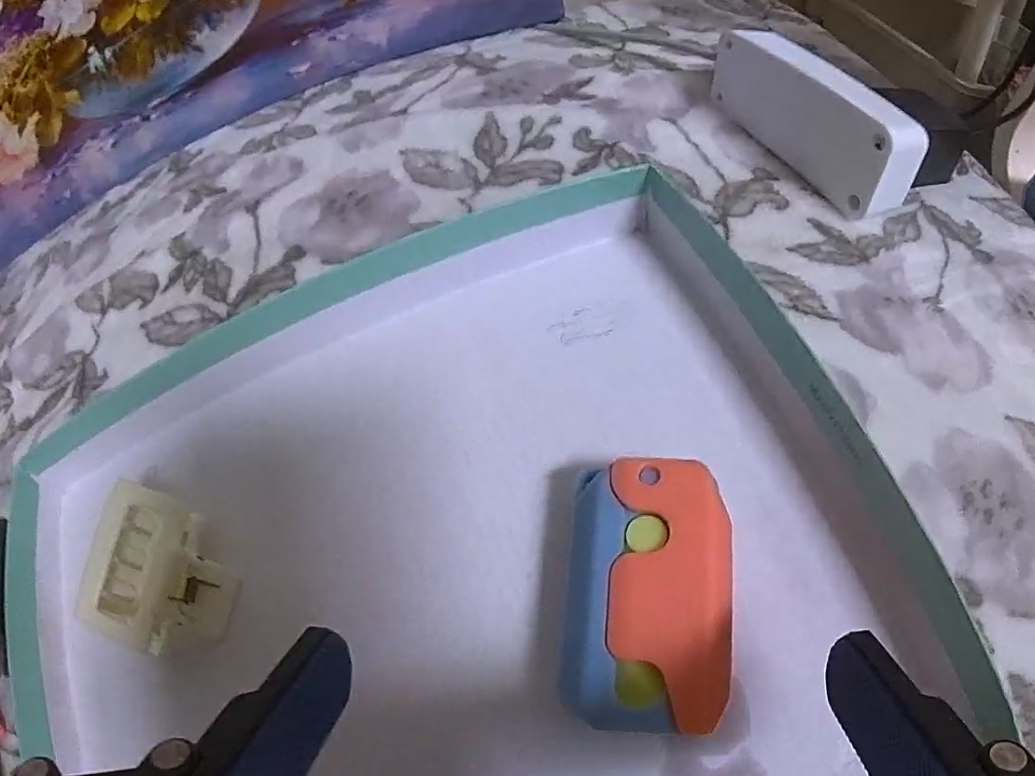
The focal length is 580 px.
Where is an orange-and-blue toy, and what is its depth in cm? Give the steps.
Location: (653, 596)
Endpoints: (567, 593), (732, 599)
Apparent size = sqrt((732 - 567)^2 + (599 - 593)^2) = 165 px
Real size ≈ 4.1 cm
Depth = focal length * real size / apparent size = 580 * 4.1 / 165 = 14.4 cm
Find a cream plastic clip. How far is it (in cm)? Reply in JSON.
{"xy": [145, 568], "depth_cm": 13.8}
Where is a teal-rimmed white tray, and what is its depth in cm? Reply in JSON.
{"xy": [797, 354], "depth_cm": 15.8}
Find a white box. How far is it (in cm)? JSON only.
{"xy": [817, 120], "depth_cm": 20.3}
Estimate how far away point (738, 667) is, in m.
0.146
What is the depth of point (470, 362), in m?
0.190
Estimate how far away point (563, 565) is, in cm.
16.0
